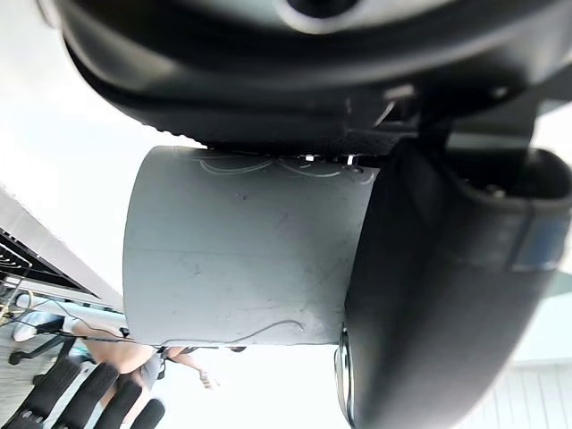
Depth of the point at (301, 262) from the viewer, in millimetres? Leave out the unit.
71

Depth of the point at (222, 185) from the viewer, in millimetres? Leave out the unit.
72

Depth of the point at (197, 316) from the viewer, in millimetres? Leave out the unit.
73

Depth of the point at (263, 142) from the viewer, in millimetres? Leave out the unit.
70

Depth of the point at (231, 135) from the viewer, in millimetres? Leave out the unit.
66

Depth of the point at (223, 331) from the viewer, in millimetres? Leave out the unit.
74

